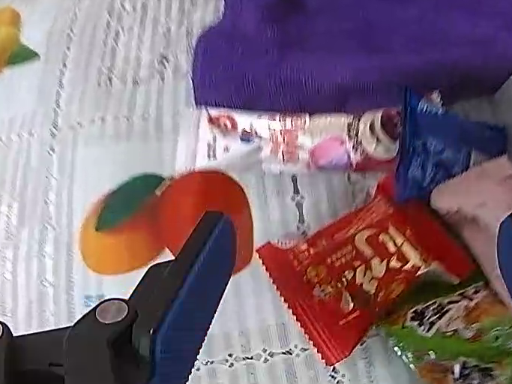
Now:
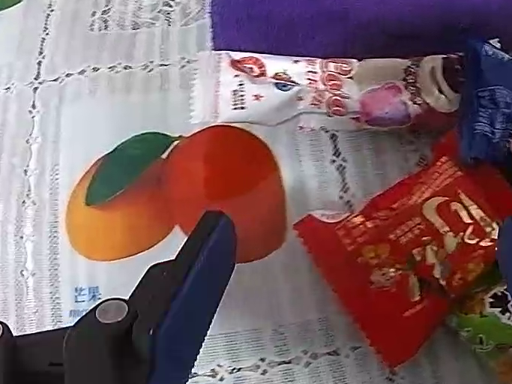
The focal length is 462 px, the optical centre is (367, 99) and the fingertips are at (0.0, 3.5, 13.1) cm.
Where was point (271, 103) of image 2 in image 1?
[237, 153]
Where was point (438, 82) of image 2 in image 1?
[376, 134]
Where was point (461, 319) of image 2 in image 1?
[388, 330]
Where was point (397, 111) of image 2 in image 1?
[341, 159]
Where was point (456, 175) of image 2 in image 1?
[388, 211]
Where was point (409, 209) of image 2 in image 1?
[346, 239]
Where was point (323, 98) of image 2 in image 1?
[280, 149]
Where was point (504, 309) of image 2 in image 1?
[420, 322]
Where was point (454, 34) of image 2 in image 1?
[398, 90]
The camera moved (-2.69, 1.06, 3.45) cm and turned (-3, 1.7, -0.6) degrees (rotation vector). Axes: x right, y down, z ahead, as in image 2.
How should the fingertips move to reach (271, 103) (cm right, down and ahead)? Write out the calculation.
Match in image 1: (237, 153)
Lens distortion: too large to triangulate
Estimated depth ≈ 14.3 cm
Right of the camera = (x - centre x) * depth / focal length = (271 - 367) * 14.3 / 462 = -3.0 cm
Down from the camera = (y - centre y) * depth / focal length = (103 - 99) * 14.3 / 462 = 0.1 cm
From the fingertips = (right, down, depth) - fingertips = (-3.0, 0.1, 14.3) - (0.0, 3.5, 13.1) = (-3.0, -3.4, 1.2) cm
Would the fingertips close on that exact spot? no
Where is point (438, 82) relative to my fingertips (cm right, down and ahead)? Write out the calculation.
Match in image 1: (376, 134)
Lens distortion: small
Corrected for the turn = (376, 134) rotated by (3, -1.7, 0.6) degrees = (362, 110)
Disparity in x = 362 - 438 = -76 px
Pixels from centre = 362 - 367 = -5 px
Depth = (focal length * move right - pixels from centre * move ahead) / disparity = (462 * (-2.69) - (-5) * 3.45) / (-76) = (-1242.78 - (-17.25)) / (-76) = -1225.53 / (-76) = 16.1 cm
Right of the camera = (x - centre x) * depth / focal length = (438 - 367) * 16.1 / 462 = 2.5 cm
Down from the camera = (y - centre y) * depth / focal length = (82 - 99) * 16.1 / 462 = -0.6 cm
From the fingertips = (right, down, depth) - fingertips = (2.5, -0.6, 16.1) - (0.0, 3.5, 13.1) = (2.5, -4.1, 3.0) cm
Would the fingertips close on that exact spot? no
